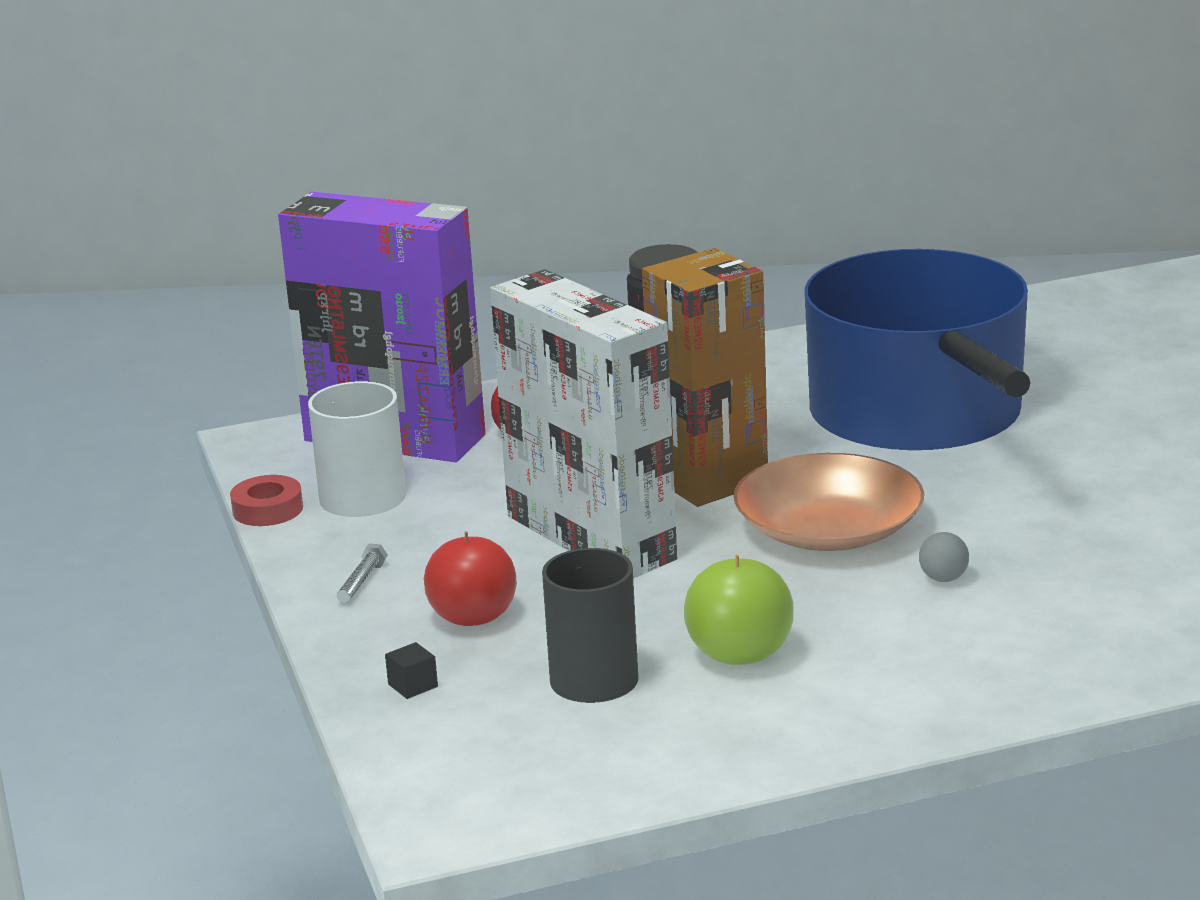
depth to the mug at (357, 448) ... 206 cm.
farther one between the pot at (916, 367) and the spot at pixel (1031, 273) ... The spot at pixel (1031, 273).
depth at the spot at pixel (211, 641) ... 340 cm.
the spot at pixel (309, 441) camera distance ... 223 cm.
